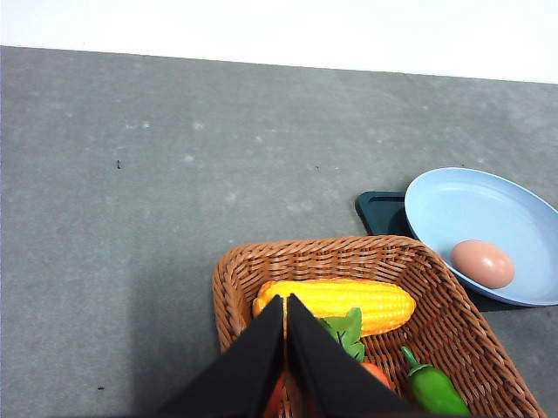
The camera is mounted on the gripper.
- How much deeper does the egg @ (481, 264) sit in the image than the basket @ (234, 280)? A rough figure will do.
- Approximately 0.10 meters.
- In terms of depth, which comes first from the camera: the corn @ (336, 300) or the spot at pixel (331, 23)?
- The closer one is the corn @ (336, 300).
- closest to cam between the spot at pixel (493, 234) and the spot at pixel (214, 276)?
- Should be the spot at pixel (214, 276).
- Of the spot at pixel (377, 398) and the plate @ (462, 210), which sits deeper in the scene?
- My answer is the plate @ (462, 210).
